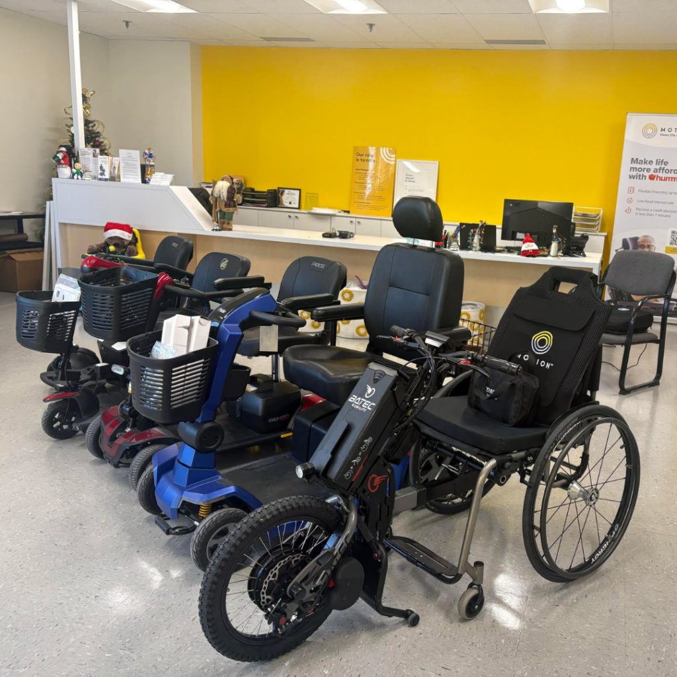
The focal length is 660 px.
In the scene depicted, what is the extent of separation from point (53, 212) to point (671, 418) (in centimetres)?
524

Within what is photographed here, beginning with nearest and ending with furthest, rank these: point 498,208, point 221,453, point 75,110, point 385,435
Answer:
point 385,435 → point 221,453 → point 75,110 → point 498,208

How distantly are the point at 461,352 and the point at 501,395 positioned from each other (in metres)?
0.31

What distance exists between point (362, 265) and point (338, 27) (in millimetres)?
2558

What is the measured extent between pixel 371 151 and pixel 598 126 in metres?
2.44

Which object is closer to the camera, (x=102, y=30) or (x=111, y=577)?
(x=111, y=577)

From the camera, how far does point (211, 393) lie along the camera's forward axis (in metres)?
2.45

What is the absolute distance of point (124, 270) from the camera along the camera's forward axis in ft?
11.2

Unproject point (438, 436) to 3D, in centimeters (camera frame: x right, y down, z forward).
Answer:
(34, 33, 226)

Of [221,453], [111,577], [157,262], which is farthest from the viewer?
[157,262]

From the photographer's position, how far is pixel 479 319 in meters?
5.18

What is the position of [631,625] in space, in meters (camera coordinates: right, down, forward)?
(0.93, 0.91, 2.10)

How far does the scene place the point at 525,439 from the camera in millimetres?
2146

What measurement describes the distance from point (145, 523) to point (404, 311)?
4.72ft

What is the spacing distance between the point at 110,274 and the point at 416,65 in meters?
5.14

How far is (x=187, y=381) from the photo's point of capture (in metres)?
2.30

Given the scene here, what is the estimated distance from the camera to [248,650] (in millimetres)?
1804

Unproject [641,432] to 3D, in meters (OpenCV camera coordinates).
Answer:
(1.70, 0.53, 3.71)

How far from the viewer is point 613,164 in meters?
6.81

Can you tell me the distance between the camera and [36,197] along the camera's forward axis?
24.1ft

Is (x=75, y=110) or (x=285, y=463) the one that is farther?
(x=75, y=110)

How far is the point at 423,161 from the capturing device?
746 cm
